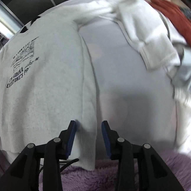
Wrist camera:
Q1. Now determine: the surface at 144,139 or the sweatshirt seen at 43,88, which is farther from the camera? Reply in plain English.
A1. Comparing the sweatshirt seen at 43,88 and the surface at 144,139, the more distant object is the sweatshirt seen at 43,88.

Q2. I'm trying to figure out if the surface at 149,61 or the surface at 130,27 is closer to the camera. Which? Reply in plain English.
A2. Of the surface at 149,61 and the surface at 130,27, nearest the camera position is the surface at 149,61.

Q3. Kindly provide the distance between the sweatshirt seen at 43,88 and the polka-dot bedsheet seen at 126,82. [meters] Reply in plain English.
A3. The 3D distance between the sweatshirt seen at 43,88 and the polka-dot bedsheet seen at 126,82 comes to 0.185 m.

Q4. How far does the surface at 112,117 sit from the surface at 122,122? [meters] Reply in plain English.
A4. The actual distance between the surface at 122,122 and the surface at 112,117 is close to 0.021 m.

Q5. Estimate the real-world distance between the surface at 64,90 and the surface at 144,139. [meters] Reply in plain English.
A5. Going straight from the surface at 64,90 to the surface at 144,139 covers 0.190 m.

